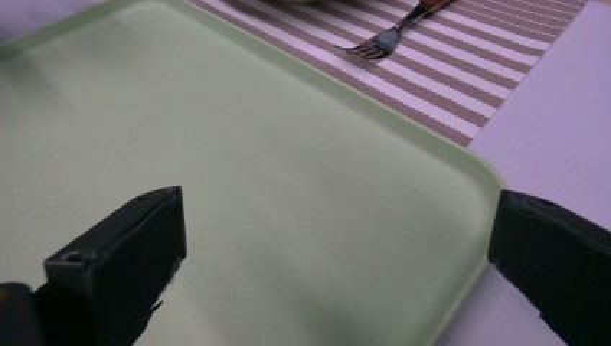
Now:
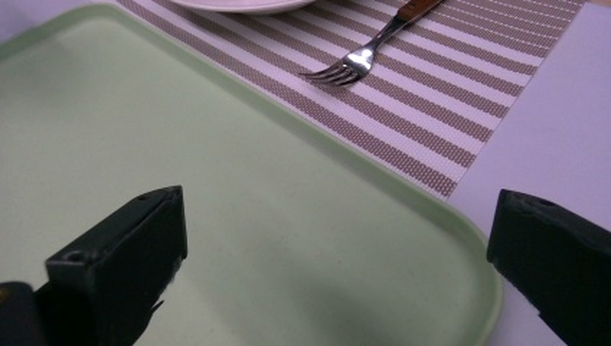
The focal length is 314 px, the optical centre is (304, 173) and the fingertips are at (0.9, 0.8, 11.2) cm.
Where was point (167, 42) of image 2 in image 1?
[215, 20]
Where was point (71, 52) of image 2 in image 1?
[127, 27]
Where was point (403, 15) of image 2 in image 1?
[424, 5]
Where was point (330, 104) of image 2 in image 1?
[360, 75]
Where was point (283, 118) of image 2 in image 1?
[319, 82]
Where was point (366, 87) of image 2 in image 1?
[391, 62]
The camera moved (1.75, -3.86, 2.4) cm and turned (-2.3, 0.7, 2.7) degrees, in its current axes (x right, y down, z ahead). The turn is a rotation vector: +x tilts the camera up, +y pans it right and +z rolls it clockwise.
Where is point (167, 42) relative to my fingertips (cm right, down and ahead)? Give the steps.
Same point in image 1: (215, 20)
Lens distortion: small
Without the rotation = (215, 20) rotated by (2.3, -0.7, -2.7) degrees = (201, 8)
Disparity in x = 201 − 167 = 34 px
Pixels from centre = 201 − 304 = -103 px
Depth = (focal length × move right − pixels from centre × move ahead) / disparity = (314 × 1.75 − (-103) × 2.4) / 34 = (549.5 − (-247.2)) / 34 = 796.7 / 34 = 23.4 cm
Right of the camera ≈ -10.3 cm
Down from the camera ≈ -9.9 cm
From the fingertips = (right, down, depth) − fingertips = (-10.3, -9.9, 23.4) − (0.9, 0.8, 11.2) = (-11.2, -10.7, 12.2) cm
Would closing now pinch that exact spot? no
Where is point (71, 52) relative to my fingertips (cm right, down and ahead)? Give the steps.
Same point in image 1: (127, 27)
Lens distortion: small
Without the rotation = (127, 27) rotated by (2.3, -0.7, -2.7) degrees = (111, 19)
Disparity in x = 111 − 71 = 40 px
Pixels from centre = 111 − 304 = -193 px
Depth = (focal length × move right − pixels from centre × move ahead) / disparity = (314 × 1.75 − (-193) × 2.4) / 40 = (549.5 − (-463.2)) / 40 = 1012.7 / 40 = 25.3 cm
Right of the camera ≈ -19.0 cm
Down from the camera ≈ -9.9 cm
From the fingertips = (right, down, depth) − fingertips = (-19.0, -9.9, 25.3) − (0.9, 0.8, 11.2) = (-19.9, -10.7, 14.1) cm
Would closing now pinch that exact spot? no
